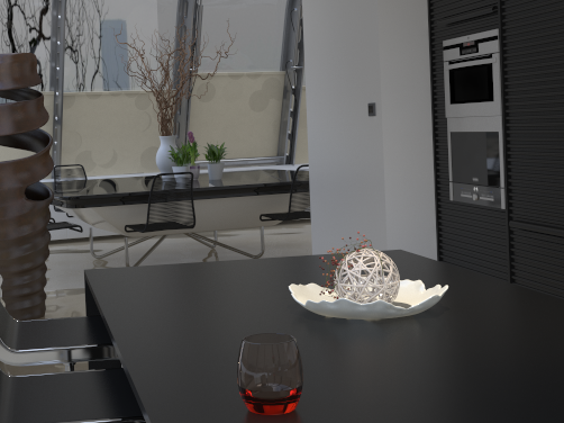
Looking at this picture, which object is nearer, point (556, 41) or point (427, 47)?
point (556, 41)

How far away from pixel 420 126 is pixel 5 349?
331cm

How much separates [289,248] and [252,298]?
7.82m

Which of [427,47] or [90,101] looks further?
[90,101]

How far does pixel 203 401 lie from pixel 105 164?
34.7 ft

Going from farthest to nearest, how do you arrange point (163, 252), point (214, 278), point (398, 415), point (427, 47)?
point (163, 252)
point (427, 47)
point (214, 278)
point (398, 415)

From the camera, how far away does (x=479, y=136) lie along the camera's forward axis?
4817 millimetres

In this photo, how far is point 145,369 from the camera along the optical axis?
1740 millimetres

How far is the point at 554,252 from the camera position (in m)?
4.25

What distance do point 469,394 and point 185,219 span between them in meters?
7.36

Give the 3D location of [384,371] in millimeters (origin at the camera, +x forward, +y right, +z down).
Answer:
(1698, 167, 263)

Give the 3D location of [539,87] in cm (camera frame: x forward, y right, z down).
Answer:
(425, 107, -52)

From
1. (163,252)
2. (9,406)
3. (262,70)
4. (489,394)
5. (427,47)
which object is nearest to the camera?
(489,394)

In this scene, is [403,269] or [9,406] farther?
[403,269]

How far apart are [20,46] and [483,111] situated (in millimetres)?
7465

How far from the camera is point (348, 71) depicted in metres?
5.75

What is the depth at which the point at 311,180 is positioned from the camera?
263 inches

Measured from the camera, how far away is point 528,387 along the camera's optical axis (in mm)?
1587

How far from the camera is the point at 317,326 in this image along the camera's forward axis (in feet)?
6.80

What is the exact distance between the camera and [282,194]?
9038 mm

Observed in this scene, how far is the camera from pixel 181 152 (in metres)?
9.10

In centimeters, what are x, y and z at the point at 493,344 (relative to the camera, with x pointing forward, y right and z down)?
(188, 38, 24)

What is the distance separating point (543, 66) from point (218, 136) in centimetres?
845
